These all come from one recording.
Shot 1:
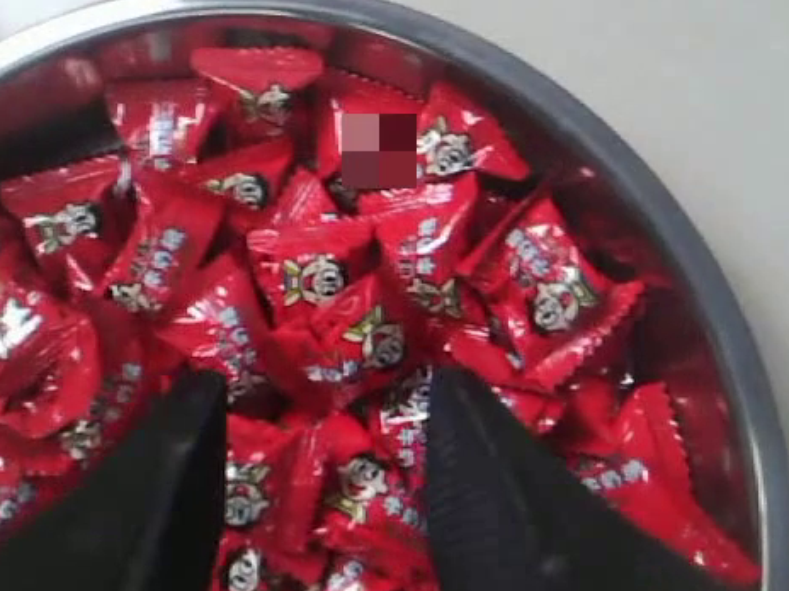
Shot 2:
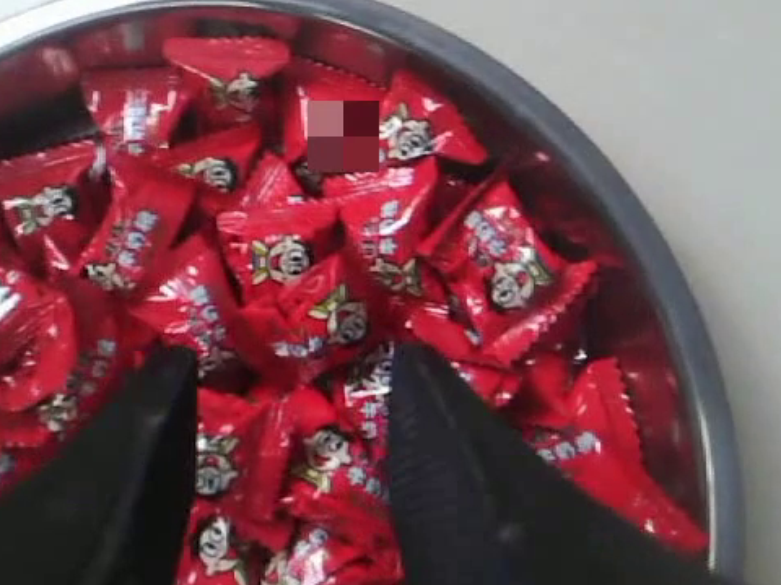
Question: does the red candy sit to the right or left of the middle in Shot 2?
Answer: left

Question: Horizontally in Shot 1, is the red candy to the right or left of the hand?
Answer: left

